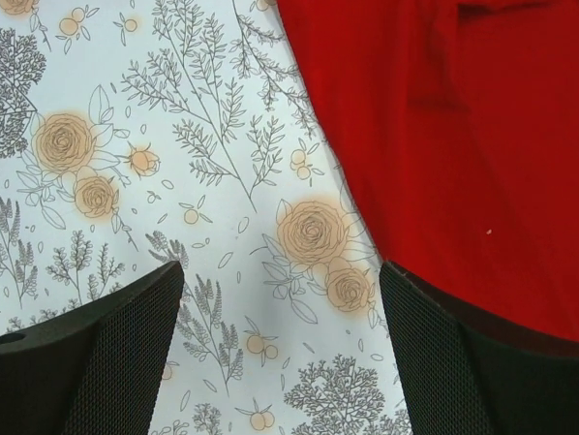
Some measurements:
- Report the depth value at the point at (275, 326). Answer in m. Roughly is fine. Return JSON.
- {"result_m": 0.23}
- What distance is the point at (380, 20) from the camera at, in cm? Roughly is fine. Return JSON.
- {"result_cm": 24}
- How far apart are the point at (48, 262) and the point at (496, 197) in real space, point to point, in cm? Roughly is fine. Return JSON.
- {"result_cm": 28}
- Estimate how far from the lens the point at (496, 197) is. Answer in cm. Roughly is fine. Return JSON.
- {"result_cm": 23}
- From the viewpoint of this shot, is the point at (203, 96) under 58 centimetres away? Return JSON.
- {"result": true}
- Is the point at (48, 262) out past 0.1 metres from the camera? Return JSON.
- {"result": true}
